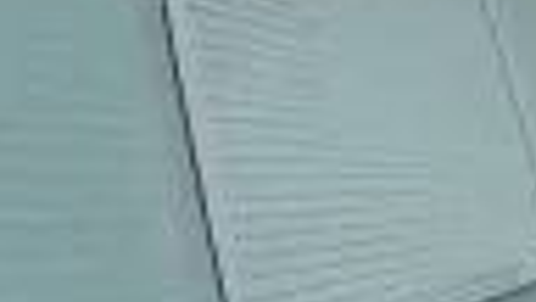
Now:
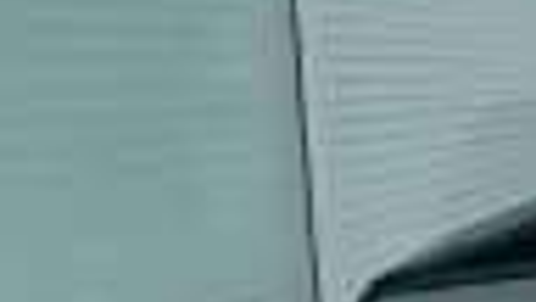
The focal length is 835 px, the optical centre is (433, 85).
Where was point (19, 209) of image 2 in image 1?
out of view
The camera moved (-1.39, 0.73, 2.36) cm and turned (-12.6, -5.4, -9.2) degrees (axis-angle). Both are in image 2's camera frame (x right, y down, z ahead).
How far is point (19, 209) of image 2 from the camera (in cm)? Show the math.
In image 1: out of view, so can't triangulate
Depth ~ 55.1 cm
